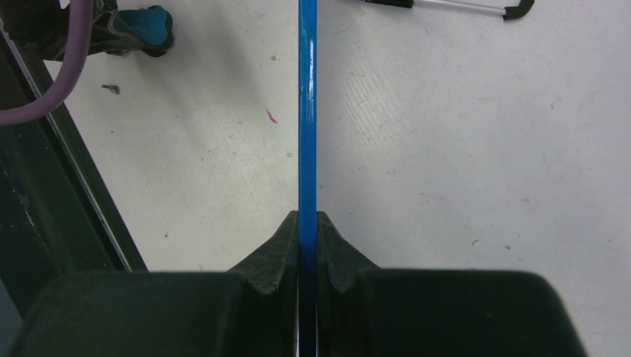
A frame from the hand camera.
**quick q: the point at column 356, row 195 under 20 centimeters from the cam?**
No

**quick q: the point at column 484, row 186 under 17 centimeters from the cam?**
No

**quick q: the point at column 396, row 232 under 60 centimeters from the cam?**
Yes

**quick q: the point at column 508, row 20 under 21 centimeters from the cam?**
No

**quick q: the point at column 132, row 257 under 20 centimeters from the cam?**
No

